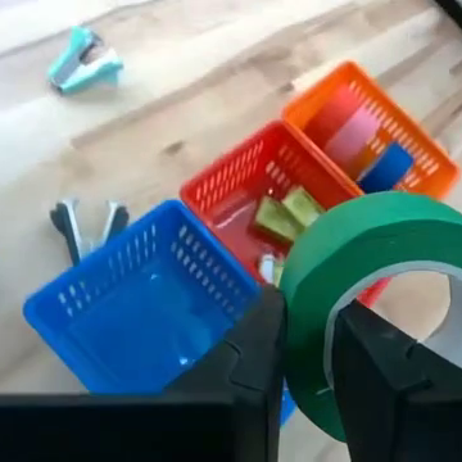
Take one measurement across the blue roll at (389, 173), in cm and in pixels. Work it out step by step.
Real span ≈ 3.1 cm
Edge pixels: (375, 162), (400, 183)
Apparent span = √((400 - 375)² + (183 - 162)²) = 33 px
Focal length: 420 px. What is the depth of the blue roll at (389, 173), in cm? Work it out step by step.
Depth = focal length · real span / apparent span = 420 · 3.1 / 33 = 39.5 cm
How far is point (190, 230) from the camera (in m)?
0.311
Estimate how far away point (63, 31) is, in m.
0.382
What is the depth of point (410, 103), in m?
0.554
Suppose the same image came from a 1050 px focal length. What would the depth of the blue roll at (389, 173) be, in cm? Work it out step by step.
Depth = focal length · real span / apparent span = 1050 · 3.1 / 33 = 98.6 cm
